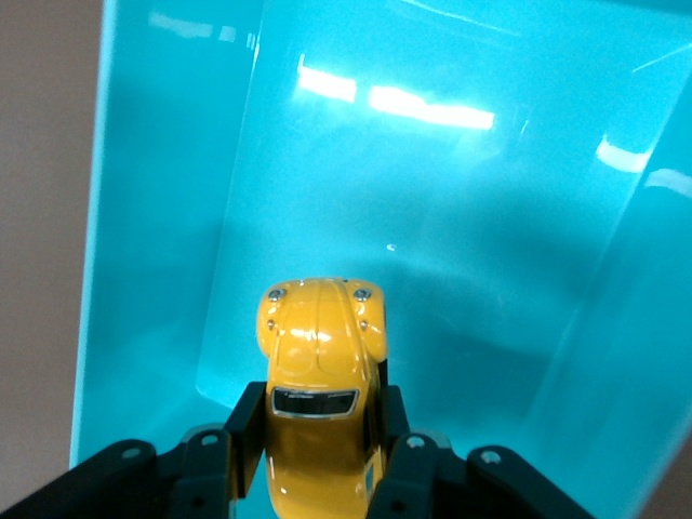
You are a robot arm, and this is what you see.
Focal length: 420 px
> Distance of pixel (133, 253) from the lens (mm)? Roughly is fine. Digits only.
212
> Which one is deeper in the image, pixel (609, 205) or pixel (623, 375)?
pixel (609, 205)
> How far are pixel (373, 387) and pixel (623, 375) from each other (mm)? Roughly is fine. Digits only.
124
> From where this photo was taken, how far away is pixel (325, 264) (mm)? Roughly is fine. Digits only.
273
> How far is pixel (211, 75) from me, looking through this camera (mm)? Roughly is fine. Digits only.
222
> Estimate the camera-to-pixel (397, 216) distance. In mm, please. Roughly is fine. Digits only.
253
